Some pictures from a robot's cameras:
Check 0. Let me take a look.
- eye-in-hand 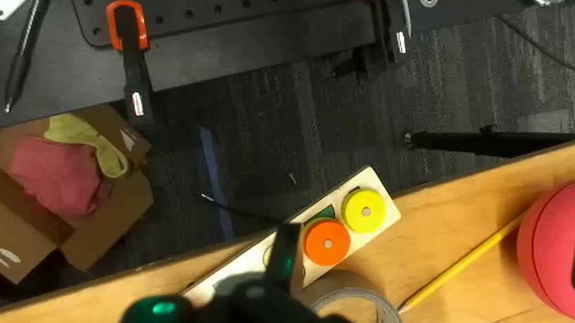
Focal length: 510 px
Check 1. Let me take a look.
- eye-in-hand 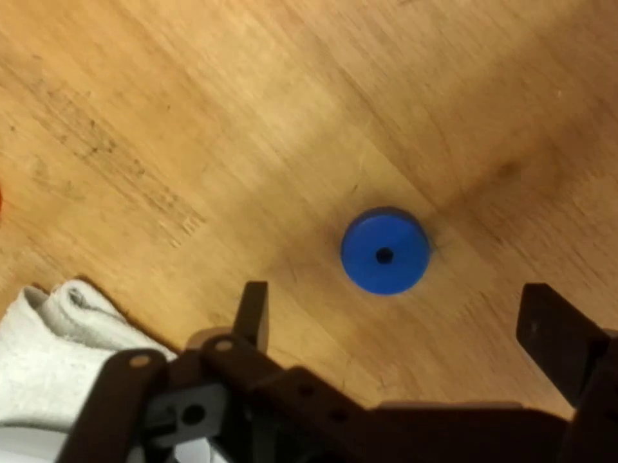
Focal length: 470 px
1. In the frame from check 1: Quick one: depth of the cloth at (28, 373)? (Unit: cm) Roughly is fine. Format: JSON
{"estimate_cm": 23}
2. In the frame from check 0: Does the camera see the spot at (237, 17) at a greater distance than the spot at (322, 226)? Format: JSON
{"estimate": true}
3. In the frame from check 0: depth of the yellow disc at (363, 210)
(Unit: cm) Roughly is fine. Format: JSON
{"estimate_cm": 41}
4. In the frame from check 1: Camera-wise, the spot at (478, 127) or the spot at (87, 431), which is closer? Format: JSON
{"estimate": "spot at (87, 431)"}
